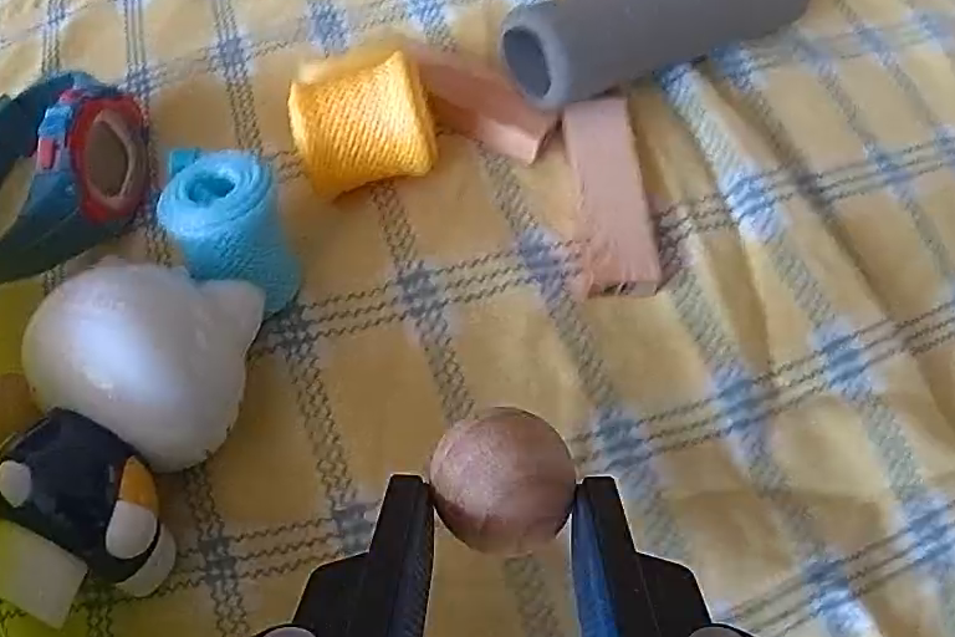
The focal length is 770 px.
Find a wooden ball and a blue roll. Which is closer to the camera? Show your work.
Wooden ball: at (501, 472), depth ≈ 11.2 cm
Blue roll: at (218, 202), depth ≈ 14.7 cm
Compare the depths: 11.2 < 14.7
Answer: wooden ball
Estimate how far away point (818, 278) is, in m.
0.174
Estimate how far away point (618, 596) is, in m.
0.089
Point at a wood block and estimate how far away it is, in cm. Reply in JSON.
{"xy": [612, 208], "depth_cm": 17.7}
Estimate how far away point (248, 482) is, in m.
0.151
